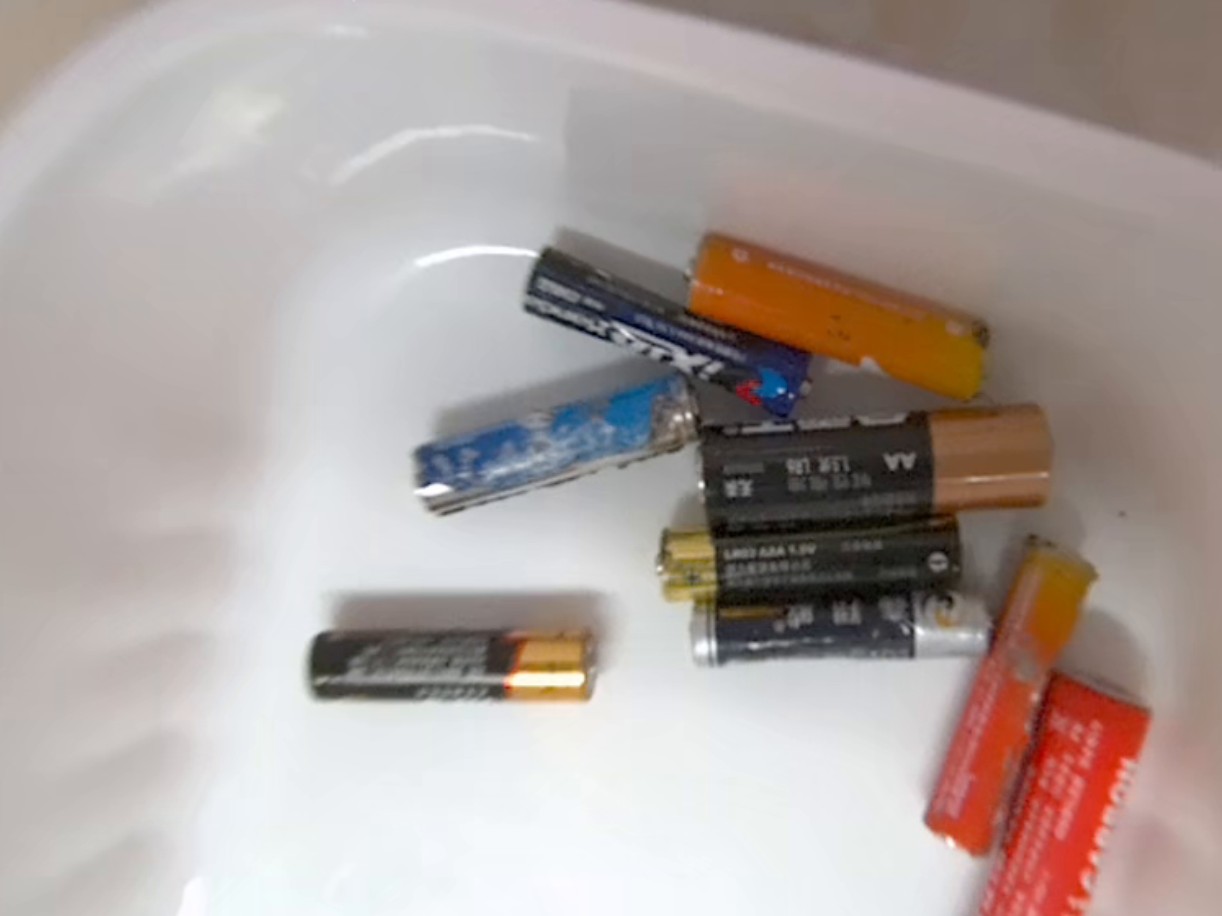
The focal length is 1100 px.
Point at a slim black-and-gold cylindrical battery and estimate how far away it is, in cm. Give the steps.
Position in the image: (396, 664)
Opposite edges: (308, 665), (593, 665)
Apparent span = 593 - 308 = 285 px
Real span ≈ 4.4 cm
Distance = focal length * real span / apparent span = 1100 * 4.4 / 285 = 17.0 cm
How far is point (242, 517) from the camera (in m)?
0.178
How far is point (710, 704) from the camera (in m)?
0.172
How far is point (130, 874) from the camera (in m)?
0.181
